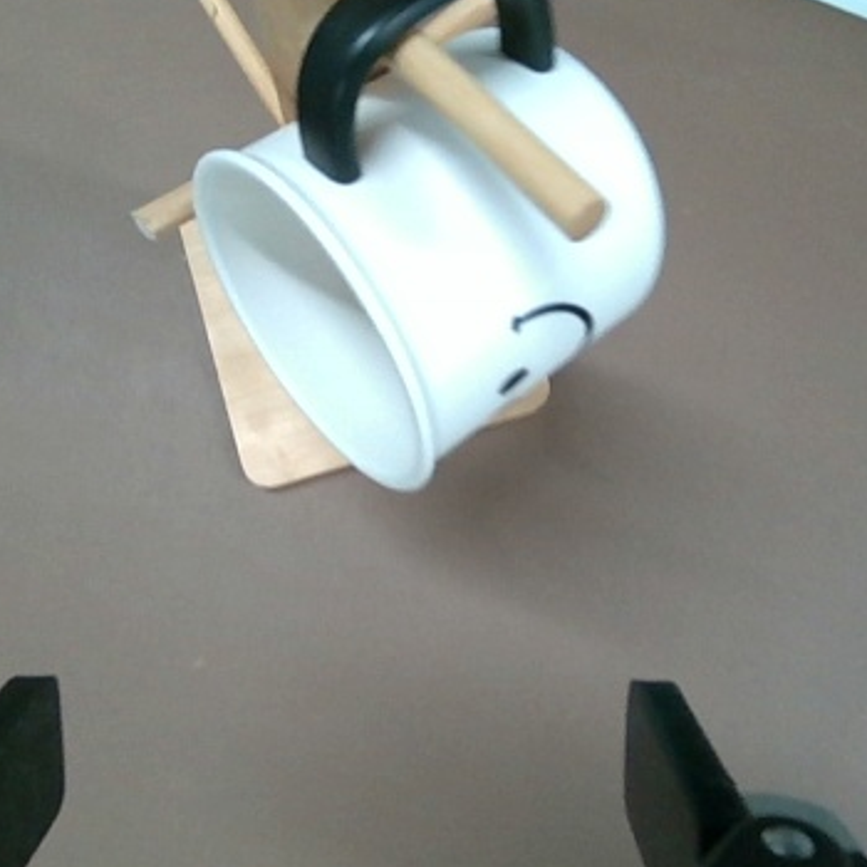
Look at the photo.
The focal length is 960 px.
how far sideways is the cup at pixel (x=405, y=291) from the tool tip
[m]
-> 0.010 meters to the right.
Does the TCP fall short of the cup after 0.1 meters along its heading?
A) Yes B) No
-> B
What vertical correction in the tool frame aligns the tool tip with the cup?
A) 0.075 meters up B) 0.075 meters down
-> A
